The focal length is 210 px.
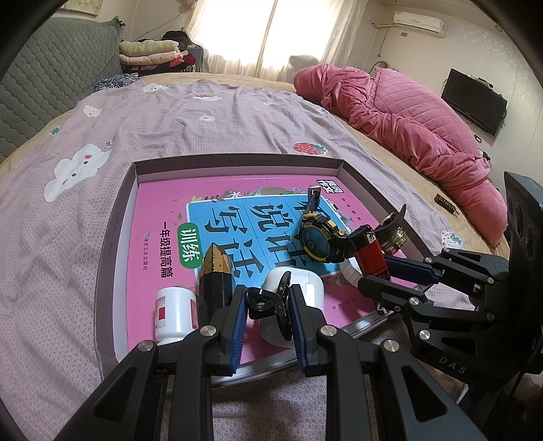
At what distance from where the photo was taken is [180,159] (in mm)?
215

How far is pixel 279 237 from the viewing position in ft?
0.64

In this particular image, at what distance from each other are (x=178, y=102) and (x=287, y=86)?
3.555ft

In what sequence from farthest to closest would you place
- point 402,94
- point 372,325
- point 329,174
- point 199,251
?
point 402,94
point 329,174
point 199,251
point 372,325

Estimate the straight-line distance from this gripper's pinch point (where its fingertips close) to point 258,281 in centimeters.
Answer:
3.0

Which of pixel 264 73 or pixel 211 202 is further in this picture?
pixel 264 73

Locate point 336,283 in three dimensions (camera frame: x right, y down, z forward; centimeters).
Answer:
(5.8, 4.0, 17.1)

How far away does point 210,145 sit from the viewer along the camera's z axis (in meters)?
0.31

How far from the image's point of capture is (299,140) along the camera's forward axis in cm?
41.1

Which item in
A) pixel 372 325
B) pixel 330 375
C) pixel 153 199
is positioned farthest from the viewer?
pixel 153 199

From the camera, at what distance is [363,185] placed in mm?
274

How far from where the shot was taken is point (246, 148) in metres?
0.33

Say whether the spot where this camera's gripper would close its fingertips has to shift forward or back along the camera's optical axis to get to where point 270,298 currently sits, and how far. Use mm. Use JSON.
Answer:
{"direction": "back", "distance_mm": 21}

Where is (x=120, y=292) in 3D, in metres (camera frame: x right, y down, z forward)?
(-0.107, 0.040, 0.118)

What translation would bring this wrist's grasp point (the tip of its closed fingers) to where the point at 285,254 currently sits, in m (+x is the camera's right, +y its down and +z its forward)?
(0.014, -0.020, 0.052)

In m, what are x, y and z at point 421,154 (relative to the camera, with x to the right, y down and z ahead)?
(0.537, -0.293, 0.549)

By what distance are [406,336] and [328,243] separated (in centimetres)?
12.3

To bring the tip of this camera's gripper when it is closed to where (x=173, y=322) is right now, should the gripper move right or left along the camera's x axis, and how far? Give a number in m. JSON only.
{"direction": "left", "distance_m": 0.052}

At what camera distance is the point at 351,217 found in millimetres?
246

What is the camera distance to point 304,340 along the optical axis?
0.234 feet

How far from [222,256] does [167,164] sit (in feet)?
0.49

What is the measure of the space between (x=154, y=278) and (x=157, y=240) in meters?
0.04

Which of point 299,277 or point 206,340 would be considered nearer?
point 206,340

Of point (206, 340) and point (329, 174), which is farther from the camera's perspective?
point (329, 174)

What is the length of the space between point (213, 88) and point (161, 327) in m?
0.81

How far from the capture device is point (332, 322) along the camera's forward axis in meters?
0.15

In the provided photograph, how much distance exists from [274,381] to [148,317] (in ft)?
0.31
